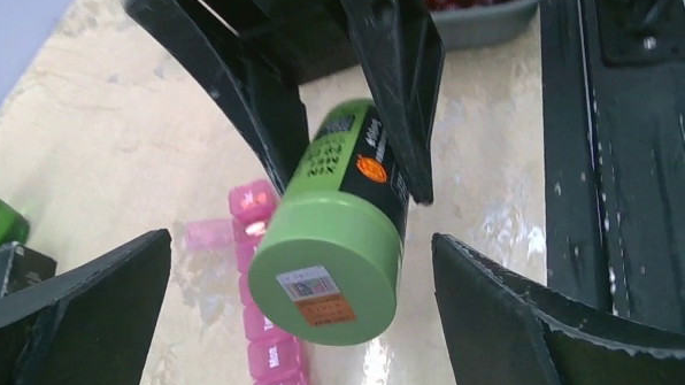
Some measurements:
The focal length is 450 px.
fingers to the grey fruit tray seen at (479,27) forward along the tool axis:
30.3 cm.
measured fingertip distance to the green pill bottle seen at (325,268):
1.7 cm.
the grey fruit tray horizontal side vs hand:
Right.
